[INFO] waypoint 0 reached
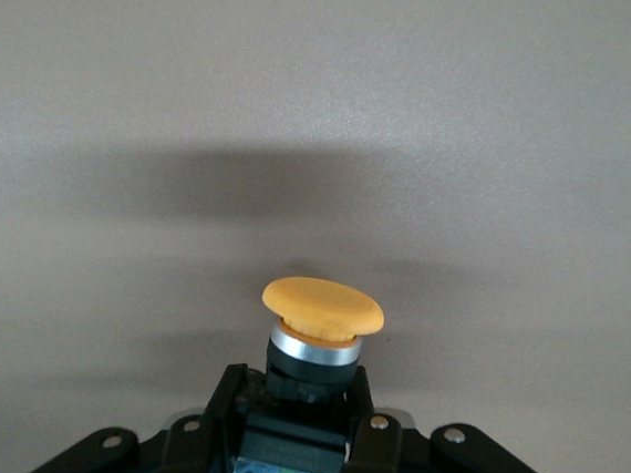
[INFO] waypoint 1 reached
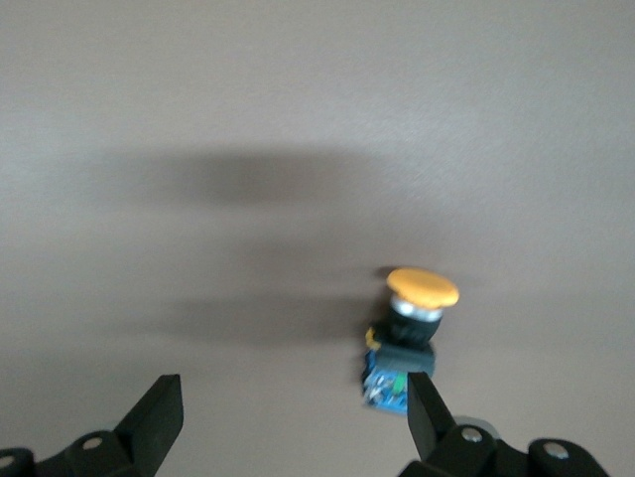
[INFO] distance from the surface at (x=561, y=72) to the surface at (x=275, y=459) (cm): 29.1
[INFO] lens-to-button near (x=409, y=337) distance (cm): 21.0
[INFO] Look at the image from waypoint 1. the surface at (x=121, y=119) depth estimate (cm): 21.7
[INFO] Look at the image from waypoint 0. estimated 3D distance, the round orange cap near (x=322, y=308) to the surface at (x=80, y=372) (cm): 13.0
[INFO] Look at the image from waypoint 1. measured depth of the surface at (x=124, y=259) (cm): 23.3
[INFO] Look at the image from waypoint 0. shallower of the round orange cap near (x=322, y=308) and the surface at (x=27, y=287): round orange cap near (x=322, y=308)
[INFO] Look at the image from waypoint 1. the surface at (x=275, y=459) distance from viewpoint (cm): 25.7
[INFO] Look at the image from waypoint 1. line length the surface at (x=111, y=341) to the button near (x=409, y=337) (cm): 18.6
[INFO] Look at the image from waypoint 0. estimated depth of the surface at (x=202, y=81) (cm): 17.4
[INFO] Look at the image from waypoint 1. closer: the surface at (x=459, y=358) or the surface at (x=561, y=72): surface at (x=561, y=72)
